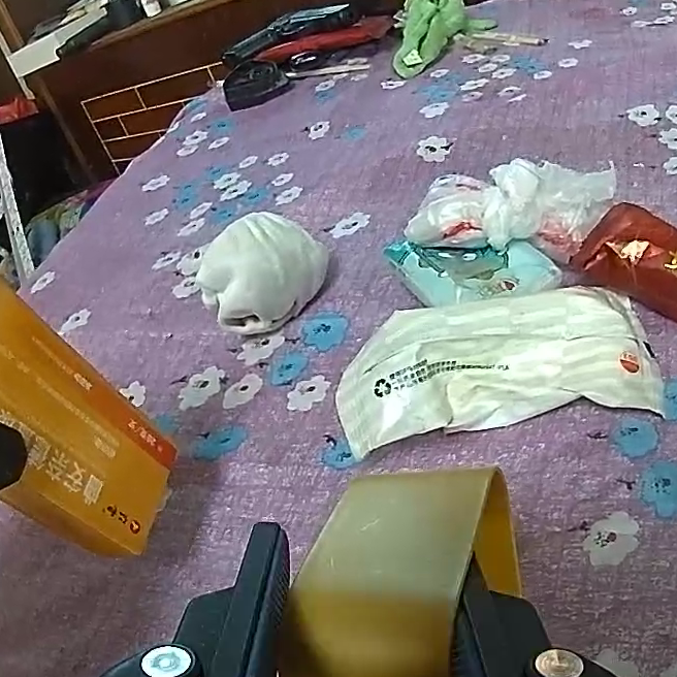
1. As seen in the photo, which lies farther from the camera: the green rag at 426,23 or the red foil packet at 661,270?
The green rag.
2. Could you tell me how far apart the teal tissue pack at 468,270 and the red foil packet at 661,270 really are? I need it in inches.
About 3.3 in.
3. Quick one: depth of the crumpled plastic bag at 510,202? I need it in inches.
About 10.2 in.
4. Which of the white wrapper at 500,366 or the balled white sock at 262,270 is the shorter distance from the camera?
The white wrapper.
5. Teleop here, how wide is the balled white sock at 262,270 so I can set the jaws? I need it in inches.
About 2.4 in.
